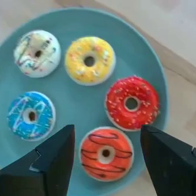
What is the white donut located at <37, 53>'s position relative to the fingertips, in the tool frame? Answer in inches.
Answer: left: 2.6, then up: 1.4, then forward: 3.8
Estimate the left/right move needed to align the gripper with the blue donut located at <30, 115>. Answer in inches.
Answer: left: 2.9
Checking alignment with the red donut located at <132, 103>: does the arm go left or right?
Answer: right
